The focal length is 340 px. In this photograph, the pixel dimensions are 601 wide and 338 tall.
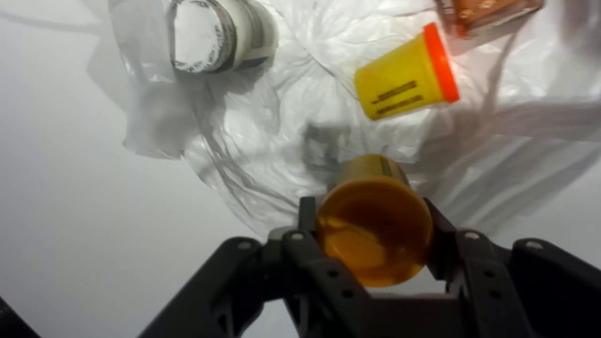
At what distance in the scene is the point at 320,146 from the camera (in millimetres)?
276

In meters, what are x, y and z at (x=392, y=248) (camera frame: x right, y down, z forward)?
(0.036, 0.031, 0.138)

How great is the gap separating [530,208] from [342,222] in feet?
0.505

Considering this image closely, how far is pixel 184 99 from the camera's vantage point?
0.213m

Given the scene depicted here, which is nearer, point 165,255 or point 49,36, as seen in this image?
point 49,36

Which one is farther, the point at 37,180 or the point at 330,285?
the point at 37,180

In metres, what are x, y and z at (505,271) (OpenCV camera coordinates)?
(0.058, 0.029, 0.098)

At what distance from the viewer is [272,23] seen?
23.7 cm

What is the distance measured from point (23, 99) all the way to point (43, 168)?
0.073 m

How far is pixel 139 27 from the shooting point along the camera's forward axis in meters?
0.185

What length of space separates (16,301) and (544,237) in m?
0.630

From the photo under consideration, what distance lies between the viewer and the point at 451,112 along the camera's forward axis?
244mm

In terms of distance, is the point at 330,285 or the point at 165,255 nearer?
the point at 330,285

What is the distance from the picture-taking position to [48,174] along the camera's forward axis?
14.32 inches

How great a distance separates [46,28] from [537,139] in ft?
1.245

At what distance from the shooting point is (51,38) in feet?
0.974

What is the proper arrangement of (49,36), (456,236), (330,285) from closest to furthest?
(330,285)
(456,236)
(49,36)

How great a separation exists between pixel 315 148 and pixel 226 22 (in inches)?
4.87

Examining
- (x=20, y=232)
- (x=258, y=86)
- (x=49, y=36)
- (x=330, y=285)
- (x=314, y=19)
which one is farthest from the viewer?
(x=20, y=232)

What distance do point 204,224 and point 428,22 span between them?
0.861 ft

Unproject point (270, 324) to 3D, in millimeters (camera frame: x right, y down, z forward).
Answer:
(-35, 169, 379)

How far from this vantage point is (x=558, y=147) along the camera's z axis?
0.625 ft

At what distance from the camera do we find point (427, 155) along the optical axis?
259 mm
